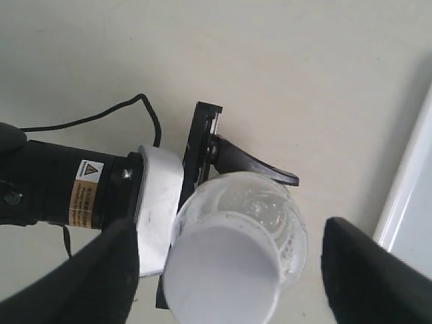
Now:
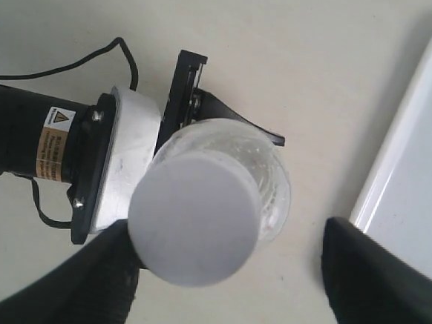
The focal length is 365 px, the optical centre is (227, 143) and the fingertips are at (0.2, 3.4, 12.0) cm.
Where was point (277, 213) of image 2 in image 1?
[297, 260]
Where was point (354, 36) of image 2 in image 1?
[360, 77]
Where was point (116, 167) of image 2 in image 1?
[145, 220]
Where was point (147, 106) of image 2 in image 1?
[171, 162]
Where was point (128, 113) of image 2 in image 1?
[155, 170]
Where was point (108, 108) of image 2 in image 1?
[136, 167]
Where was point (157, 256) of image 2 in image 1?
[189, 315]
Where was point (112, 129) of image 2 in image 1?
[140, 186]
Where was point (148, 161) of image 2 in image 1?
[174, 213]
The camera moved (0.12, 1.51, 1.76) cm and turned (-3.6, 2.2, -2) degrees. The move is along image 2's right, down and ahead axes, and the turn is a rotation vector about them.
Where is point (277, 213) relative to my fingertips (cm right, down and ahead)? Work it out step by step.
In image 1: (297, 260)
Lens distortion: small
With the camera's turn undone = (297, 260) rotated by (3.6, -2.2, 2) degrees = (278, 237)
Disparity in y = 237 - 213 = 24 px
Pixels from centre = 237 - 143 = 94 px
Depth = (focal length * move down - pixels from centre * move ahead) / disparity = (365 * 1.51 - 94 * 1.76) / 24 = (551.15 - 165.44) / 24 = 385.71 / 24 = 16.1 cm
Right of the camera = (x - centre x) * depth / focal length = (277 - 227) * 16.1 / 365 = 2.2 cm
Down from the camera = (y - centre y) * depth / focal length = (213 - 143) * 16.1 / 365 = 3.1 cm
Offset = (right, down, depth) - fingertips = (2.2, 3.1, 16.1) - (0.2, 3.4, 12.0) = (2.0, -0.3, 4.1) cm
Would the fingertips close on that exact spot? no
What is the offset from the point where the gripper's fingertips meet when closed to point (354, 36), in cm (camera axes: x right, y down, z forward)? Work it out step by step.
In image 1: (360, 77)
Lens distortion: small
With the camera's turn undone = (360, 77) rotated by (3.6, -2.2, 2) degrees = (349, 59)
Disparity in y = 59 - 36 = 23 px
Pixels from centre = 59 - 143 = -84 px
Depth = (focal length * move down - pixels from centre * move ahead) / disparity = (365 * 1.51 - (-84) * 1.76) / 23 = (551.15 - (-147.84)) / 23 = 698.99 / 23 = 30.4 cm
Right of the camera = (x - centre x) * depth / focal length = (354 - 227) * 30.4 / 365 = 10.6 cm
Down from the camera = (y - centre y) * depth / focal length = (36 - 143) * 30.4 / 365 = -8.9 cm
Offset = (right, down, depth) - fingertips = (10.6, -8.9, 30.4) - (0.2, 3.4, 12.0) = (10.4, -12.3, 18.4) cm
Would the fingertips close on that exact spot? no
